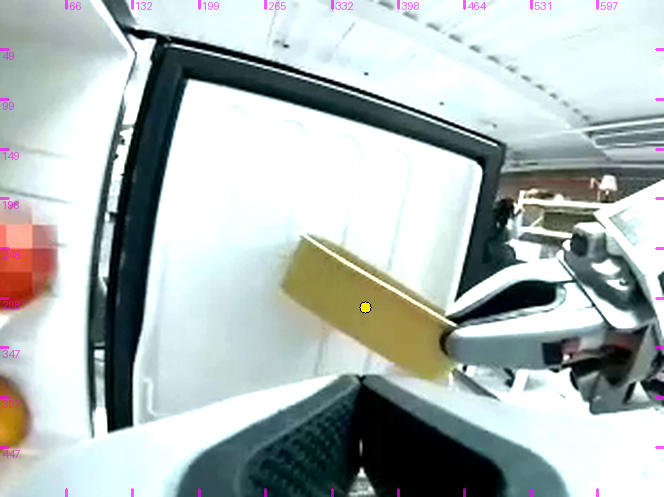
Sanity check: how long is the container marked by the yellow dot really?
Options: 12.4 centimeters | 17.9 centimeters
12.4 centimeters
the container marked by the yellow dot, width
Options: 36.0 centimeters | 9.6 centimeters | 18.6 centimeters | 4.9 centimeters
4.9 centimeters
